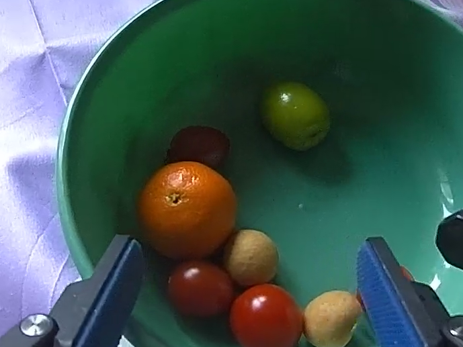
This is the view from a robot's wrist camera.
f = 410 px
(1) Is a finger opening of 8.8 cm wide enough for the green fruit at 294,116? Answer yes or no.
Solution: yes
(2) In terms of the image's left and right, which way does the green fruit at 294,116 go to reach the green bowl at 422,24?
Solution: right
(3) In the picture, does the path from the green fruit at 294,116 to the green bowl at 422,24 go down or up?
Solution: up
